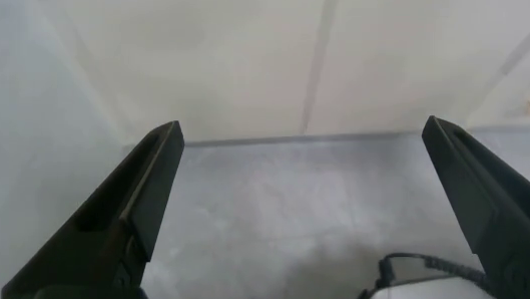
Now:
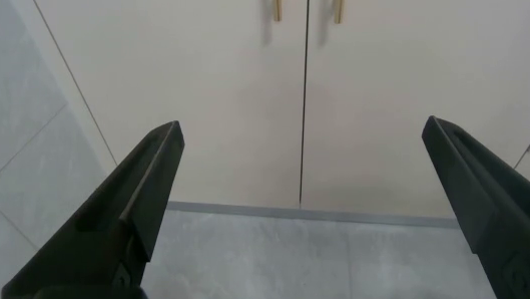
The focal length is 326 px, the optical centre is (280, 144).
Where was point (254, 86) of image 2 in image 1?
[276, 34]
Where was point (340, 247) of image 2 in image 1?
[334, 163]
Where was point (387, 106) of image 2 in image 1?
[398, 46]
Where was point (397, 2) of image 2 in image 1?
out of view
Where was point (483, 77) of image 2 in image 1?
[486, 17]
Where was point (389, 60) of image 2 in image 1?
[409, 5]
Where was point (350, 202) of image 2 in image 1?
[347, 126]
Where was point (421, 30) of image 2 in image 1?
out of view
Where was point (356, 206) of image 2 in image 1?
[351, 129]
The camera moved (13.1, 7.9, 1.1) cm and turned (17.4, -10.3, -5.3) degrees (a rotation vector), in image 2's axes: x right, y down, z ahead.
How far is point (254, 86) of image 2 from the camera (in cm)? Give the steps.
In image 1: (276, 34)
Lens distortion: small
Corrected for the turn = (276, 34) rotated by (-17.4, 10.3, 5.3) degrees = (340, 139)
Disparity in x = 340 - 254 = 86 px
Pixels from centre = 340 - 280 = 60 px
Depth = (focal length * move right - pixels from centre * move ahead) / disparity = (326 * 13.1 - 60 * 1.1) / 86 = (4270.6 - 66) / 86 = 4204.6 / 86 = 48.9 cm
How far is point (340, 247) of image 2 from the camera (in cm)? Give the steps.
In image 1: (334, 163)
Lens distortion: small
Corrected for the turn = (334, 163) rotated by (-17.4, 10.3, 5.3) degrees = (396, 280)
Disparity in x = 396 - 340 = 56 px
Pixels from centre = 396 - 280 = 116 px
Depth = (focal length * move right - pixels from centre * move ahead) / disparity = (326 * 13.1 - 116 * 1.1) / 56 = (4270.6 - 127.6) / 56 = 4143 / 56 = 74.0 cm
